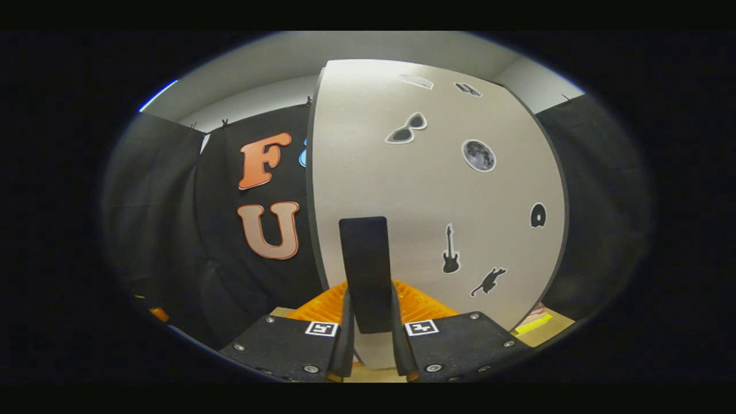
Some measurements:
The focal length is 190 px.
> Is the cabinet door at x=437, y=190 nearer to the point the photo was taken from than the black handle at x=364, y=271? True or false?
false
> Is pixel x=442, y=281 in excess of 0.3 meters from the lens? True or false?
false
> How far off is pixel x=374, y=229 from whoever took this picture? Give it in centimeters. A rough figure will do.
13 centimeters
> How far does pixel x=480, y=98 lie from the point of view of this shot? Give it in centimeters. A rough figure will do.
20 centimeters
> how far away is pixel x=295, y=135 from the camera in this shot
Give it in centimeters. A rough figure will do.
80 centimeters
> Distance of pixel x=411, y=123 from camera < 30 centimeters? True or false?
true
